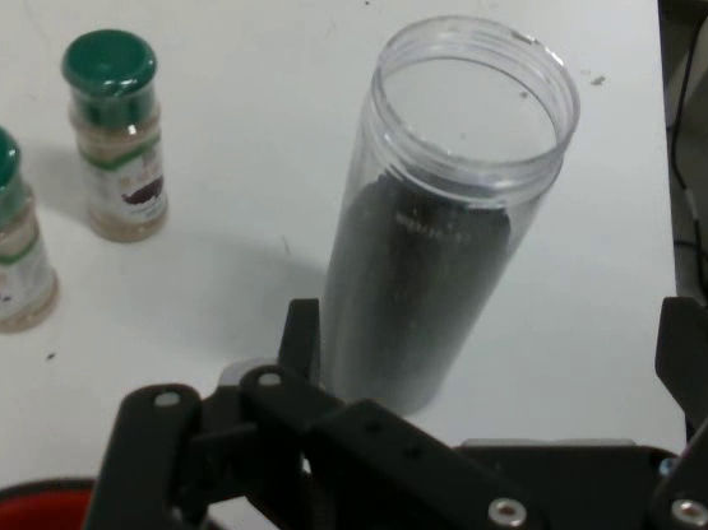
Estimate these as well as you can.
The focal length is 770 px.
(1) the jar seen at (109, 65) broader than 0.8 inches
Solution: yes
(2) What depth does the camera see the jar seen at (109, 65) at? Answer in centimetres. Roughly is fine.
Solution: 31 centimetres
